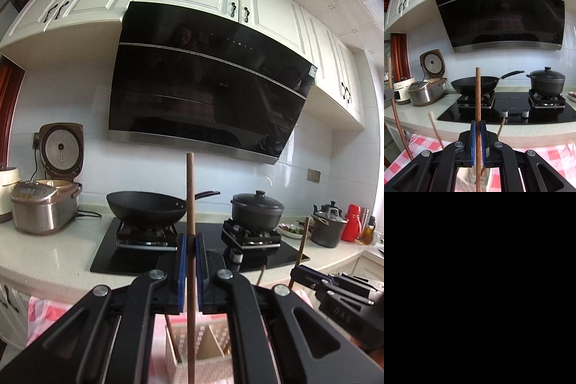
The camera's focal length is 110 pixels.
Prompt: Compute the depth of the lidded black pot at (x=546, y=82) in camera coordinates. Roughly is fine.
Response: about 469 millimetres

Prompt: Need depth of the spot at (x=481, y=125) from the camera. Roughly is fine.
Response: about 112 millimetres

Prompt: Tell which is farther away: the basket at (x=466, y=176) or the bench at (x=528, y=128).
Response: the bench

Prompt: Looking at this photo, what's the depth of the spot at (x=507, y=153)? Roughly is fine.
Response: about 67 millimetres

Prompt: The spot at (x=491, y=34) and the spot at (x=399, y=158): which one is nearer to the camera?
Response: the spot at (x=399, y=158)

Prompt: Along the viewing direction, how far away is the spot at (x=470, y=176)? Roughly is fine.
Response: about 218 millimetres

